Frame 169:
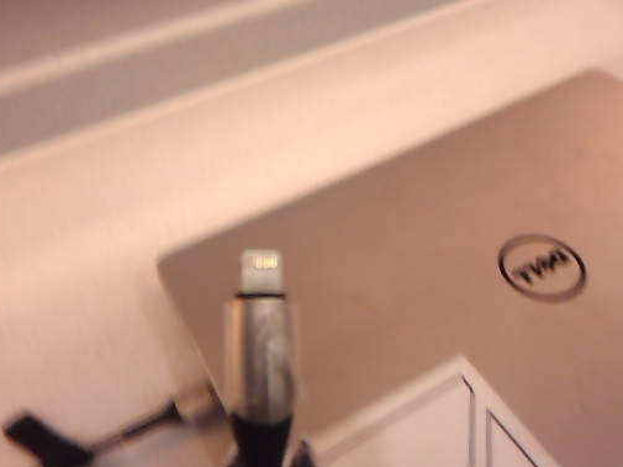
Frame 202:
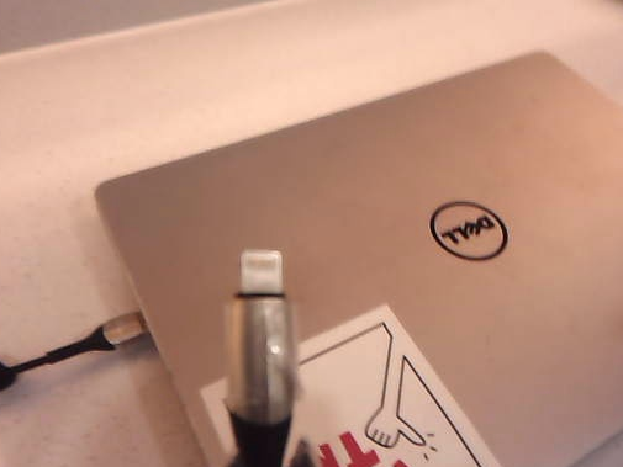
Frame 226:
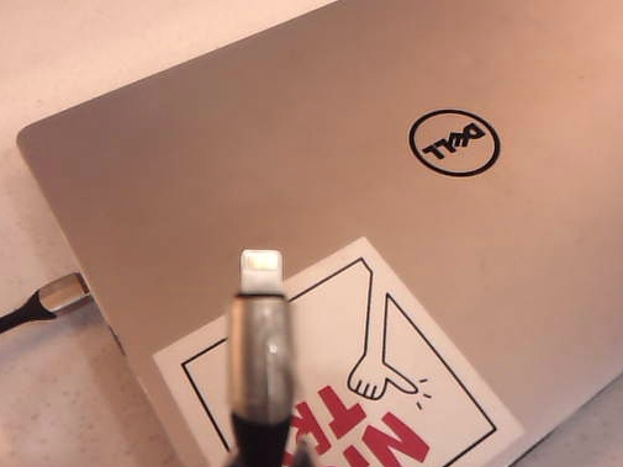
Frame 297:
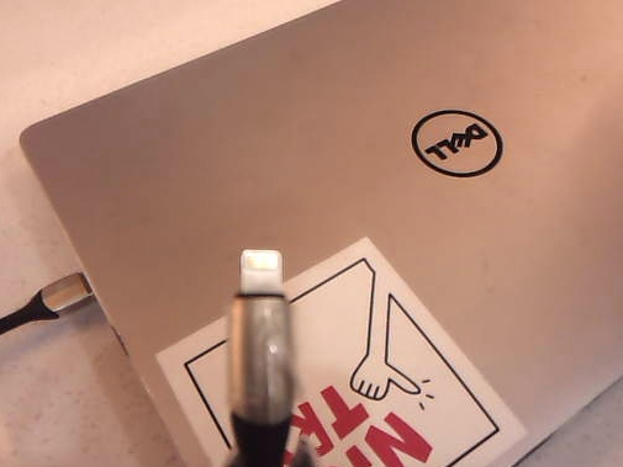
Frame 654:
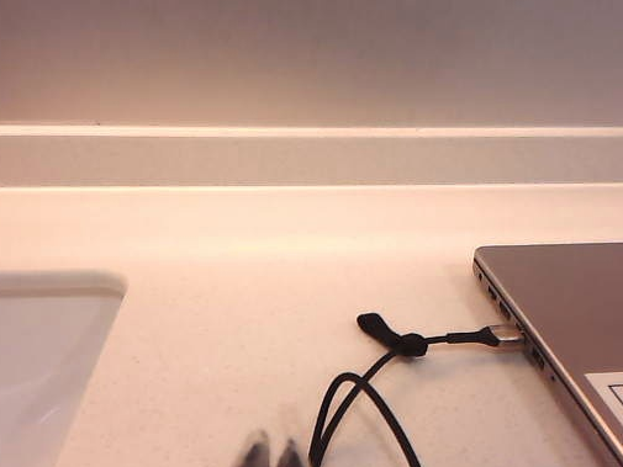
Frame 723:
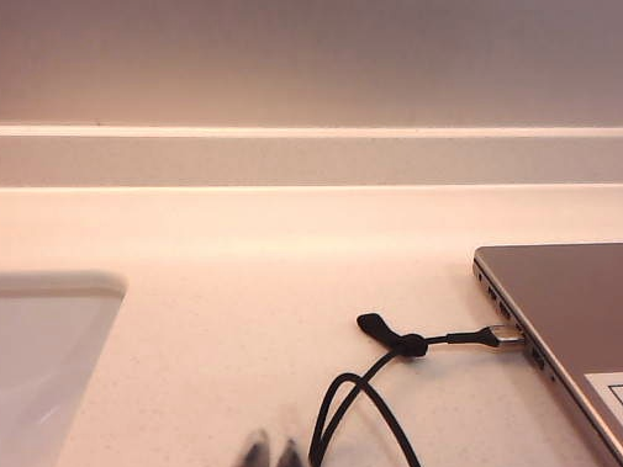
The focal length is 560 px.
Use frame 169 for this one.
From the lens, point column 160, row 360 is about 27.5 centimetres away.
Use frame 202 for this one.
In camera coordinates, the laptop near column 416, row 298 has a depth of 25.9 centimetres.
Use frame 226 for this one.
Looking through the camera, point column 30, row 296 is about 23.2 centimetres away.
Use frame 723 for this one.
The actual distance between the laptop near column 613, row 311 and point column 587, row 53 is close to 29.5 centimetres.
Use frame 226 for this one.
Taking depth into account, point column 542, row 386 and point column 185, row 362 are 12.2 centimetres apart.
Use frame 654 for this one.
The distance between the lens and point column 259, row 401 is 26.9 centimetres.
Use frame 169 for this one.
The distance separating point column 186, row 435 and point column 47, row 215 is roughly 18.0 centimetres.
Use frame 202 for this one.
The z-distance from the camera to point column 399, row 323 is 25.1 centimetres.
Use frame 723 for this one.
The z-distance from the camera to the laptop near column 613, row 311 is 30.5 centimetres.
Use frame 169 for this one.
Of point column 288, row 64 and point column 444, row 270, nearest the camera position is point column 444, row 270.
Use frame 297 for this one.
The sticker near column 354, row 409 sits 18.5 centimetres from the camera.
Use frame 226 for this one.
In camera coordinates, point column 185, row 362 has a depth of 19.4 centimetres.
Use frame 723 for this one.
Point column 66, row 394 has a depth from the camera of 27.5 centimetres.
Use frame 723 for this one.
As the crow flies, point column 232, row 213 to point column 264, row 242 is 5.8 centimetres.
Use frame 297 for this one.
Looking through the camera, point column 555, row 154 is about 24.5 centimetres away.
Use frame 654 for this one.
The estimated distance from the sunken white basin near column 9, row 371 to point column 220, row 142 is 26.4 centimetres.
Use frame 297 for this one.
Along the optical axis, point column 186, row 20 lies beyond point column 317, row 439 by 15.1 centimetres.
